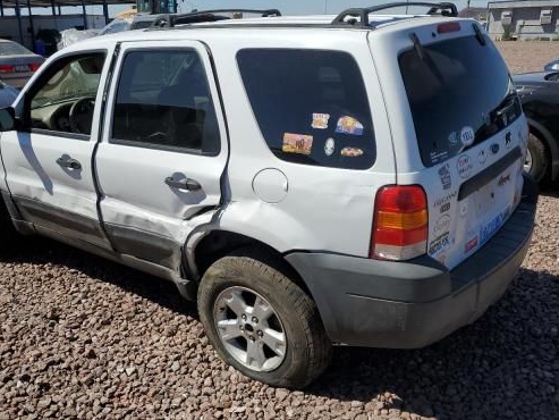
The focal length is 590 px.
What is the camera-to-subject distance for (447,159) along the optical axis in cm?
260

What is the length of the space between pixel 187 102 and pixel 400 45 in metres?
1.14

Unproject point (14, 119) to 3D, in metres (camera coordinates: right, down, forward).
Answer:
(-1.81, -0.62, 3.93)

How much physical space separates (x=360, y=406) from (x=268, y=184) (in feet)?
3.99

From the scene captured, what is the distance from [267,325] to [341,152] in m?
0.99

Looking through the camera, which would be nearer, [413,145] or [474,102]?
[413,145]

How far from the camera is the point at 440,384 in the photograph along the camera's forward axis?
3.12 meters

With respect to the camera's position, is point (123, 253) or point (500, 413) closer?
point (500, 413)

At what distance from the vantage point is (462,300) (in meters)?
2.67

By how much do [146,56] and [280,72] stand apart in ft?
3.10

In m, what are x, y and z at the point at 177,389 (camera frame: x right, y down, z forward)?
(-0.54, 0.95, 3.06)

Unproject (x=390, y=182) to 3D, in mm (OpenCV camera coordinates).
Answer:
(454, -113, 2429)

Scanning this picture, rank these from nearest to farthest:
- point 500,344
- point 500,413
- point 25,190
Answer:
point 500,413 → point 500,344 → point 25,190

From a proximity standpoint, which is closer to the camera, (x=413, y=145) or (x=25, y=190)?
(x=413, y=145)

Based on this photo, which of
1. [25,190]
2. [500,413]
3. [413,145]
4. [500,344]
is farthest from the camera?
[25,190]

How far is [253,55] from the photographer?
281cm

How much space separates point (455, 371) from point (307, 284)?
3.66 ft

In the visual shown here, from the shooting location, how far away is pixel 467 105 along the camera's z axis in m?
2.86

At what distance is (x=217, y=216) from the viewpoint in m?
2.93

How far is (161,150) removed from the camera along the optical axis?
3161 mm

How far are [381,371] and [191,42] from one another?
6.66 feet

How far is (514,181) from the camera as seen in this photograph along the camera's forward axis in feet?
11.0

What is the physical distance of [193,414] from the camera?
288cm
